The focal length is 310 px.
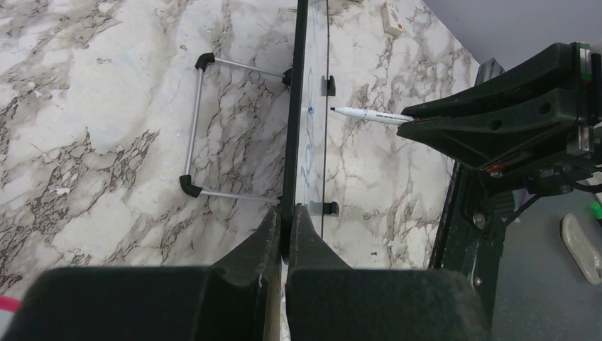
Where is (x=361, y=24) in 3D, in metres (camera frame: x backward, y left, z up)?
(-0.495, -0.093, 0.242)

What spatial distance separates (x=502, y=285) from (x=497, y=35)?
497 millimetres

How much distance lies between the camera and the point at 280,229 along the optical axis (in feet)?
0.360

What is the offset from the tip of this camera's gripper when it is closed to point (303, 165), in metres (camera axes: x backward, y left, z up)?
(-0.013, -0.007, 0.023)

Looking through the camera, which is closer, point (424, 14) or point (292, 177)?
point (292, 177)

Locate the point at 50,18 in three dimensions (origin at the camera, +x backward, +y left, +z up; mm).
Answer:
(-274, 229, 140)

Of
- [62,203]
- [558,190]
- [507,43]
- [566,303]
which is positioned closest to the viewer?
[62,203]

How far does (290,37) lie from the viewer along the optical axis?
410 millimetres

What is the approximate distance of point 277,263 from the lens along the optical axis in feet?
0.273

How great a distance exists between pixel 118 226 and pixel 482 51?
757 millimetres

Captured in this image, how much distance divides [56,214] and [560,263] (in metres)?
0.810

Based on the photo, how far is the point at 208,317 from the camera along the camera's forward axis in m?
0.034

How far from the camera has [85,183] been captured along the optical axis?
0.256 meters

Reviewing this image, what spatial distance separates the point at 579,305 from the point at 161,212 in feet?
2.545

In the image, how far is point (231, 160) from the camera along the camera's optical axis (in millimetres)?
325

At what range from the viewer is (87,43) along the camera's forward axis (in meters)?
0.285

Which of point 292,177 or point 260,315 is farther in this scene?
point 292,177

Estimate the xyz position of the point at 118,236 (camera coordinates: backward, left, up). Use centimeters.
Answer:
(-25.8, 15.7, -5.3)

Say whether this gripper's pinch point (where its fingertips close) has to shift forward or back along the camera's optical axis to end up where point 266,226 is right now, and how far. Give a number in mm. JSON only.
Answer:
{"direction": "back", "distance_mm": 36}

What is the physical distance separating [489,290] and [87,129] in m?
0.566

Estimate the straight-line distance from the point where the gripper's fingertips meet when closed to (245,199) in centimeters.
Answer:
18.1

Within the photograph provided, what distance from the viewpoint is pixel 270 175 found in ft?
1.126

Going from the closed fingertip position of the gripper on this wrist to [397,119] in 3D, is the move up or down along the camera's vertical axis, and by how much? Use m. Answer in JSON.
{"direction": "up", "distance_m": 0.068}

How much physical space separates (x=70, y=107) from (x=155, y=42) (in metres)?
0.106

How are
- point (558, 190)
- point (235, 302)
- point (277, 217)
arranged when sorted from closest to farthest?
point (235, 302) → point (277, 217) → point (558, 190)

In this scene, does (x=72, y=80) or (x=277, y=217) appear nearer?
(x=277, y=217)

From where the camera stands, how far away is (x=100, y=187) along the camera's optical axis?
0.261 metres
